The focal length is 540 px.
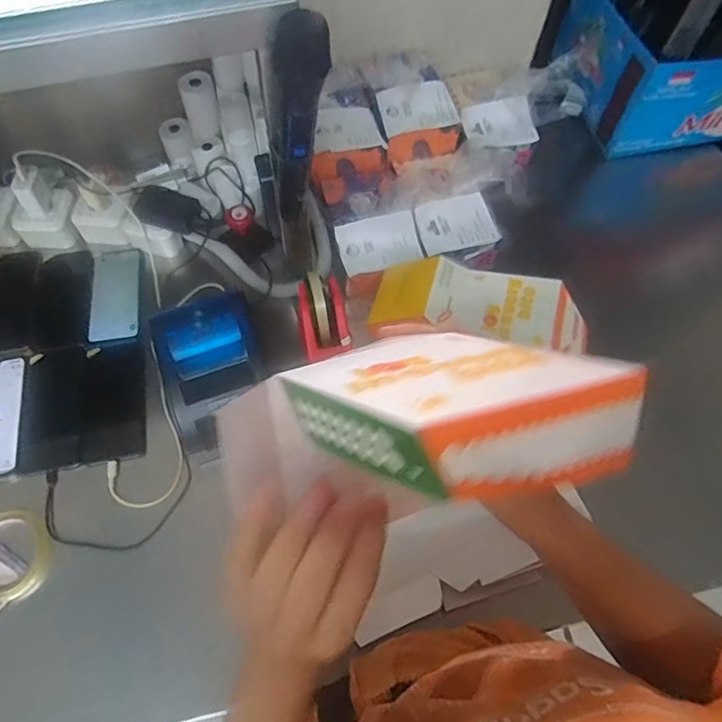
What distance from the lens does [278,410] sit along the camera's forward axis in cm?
25.4

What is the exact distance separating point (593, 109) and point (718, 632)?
0.796 m

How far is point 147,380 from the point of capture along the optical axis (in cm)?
70.2

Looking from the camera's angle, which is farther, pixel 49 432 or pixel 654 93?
pixel 654 93

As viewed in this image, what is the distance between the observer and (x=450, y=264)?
26.08 inches

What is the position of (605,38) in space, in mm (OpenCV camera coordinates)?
(361, -484, 814)

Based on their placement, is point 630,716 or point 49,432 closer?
point 630,716

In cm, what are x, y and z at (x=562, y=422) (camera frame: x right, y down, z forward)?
(6.5, 1.9, 18.5)

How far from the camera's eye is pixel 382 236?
739mm

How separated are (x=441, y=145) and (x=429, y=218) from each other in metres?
0.134

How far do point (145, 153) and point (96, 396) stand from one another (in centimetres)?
41.4

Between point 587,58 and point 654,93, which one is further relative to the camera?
point 587,58

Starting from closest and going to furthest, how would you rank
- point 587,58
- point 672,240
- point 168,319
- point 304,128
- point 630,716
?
1. point 630,716
2. point 304,128
3. point 168,319
4. point 587,58
5. point 672,240

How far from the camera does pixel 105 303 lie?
740 millimetres

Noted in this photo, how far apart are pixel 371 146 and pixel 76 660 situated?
782 mm

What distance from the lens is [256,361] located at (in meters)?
0.636

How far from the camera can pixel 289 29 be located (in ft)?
1.398

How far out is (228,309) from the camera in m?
0.633

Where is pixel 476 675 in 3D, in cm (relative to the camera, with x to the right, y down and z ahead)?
(7.0, 19.5, 35.5)

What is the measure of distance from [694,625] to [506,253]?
1.048 metres

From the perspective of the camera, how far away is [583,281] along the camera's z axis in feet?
4.008

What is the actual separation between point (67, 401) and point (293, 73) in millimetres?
503

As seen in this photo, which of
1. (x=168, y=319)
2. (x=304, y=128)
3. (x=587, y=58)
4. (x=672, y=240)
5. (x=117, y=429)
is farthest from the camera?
(x=672, y=240)
